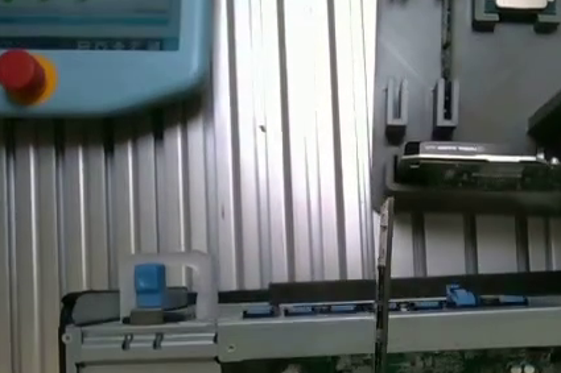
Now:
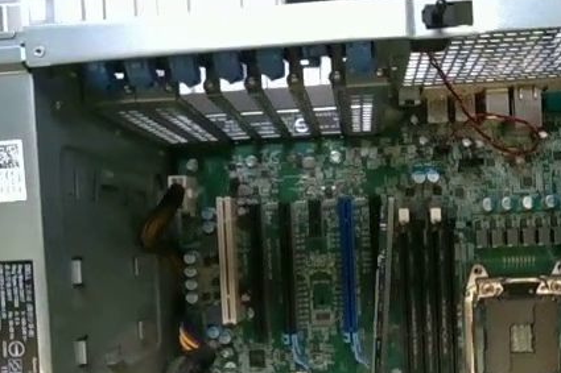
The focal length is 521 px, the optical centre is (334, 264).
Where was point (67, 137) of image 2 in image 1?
out of view
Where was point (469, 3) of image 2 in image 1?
out of view
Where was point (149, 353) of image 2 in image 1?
out of view
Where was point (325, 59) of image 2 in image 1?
hidden
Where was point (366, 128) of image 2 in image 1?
hidden
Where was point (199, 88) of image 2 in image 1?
hidden
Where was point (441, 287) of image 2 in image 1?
out of view
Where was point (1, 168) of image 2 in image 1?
out of view
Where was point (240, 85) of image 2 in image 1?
hidden
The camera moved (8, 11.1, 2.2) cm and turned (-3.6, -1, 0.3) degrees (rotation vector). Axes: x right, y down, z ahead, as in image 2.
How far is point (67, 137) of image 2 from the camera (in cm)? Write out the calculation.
In image 1: out of view, so can't triangulate
Depth ≈ 24.1 cm
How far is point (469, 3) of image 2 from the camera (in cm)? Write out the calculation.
In image 1: out of view, so can't triangulate
Depth ≈ 20.3 cm
